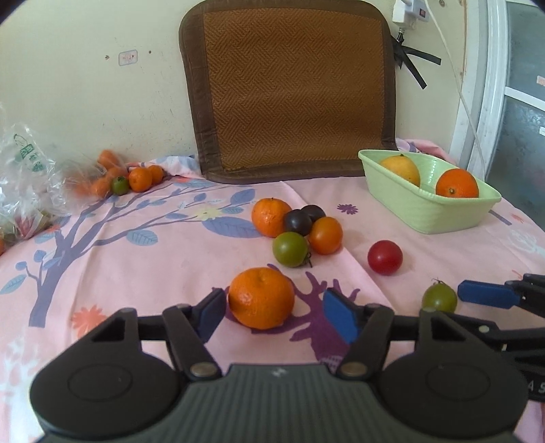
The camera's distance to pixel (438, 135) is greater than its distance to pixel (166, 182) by 0.15 m.
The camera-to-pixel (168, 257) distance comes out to 0.21 m.
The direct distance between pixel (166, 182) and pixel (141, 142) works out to 0.10 m.
